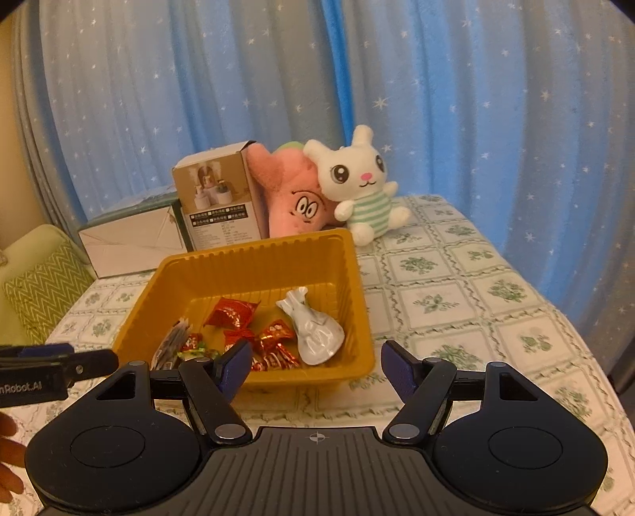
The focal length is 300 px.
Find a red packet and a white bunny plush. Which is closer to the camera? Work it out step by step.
Red packet: at (232, 312), depth ≈ 33.6 cm
White bunny plush: at (357, 186), depth ≈ 43.8 cm
Compare the depths: 33.6 < 43.8
Closer to the camera: red packet
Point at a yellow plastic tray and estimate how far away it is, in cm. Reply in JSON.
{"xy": [254, 261], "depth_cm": 38.7}
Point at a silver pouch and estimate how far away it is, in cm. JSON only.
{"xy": [313, 325], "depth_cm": 30.5}
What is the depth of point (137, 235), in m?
0.491
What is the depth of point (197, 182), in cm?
46.0
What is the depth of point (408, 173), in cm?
62.1
